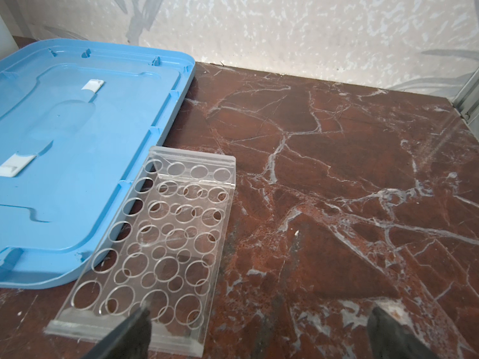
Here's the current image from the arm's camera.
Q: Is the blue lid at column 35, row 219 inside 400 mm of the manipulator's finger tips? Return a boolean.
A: true
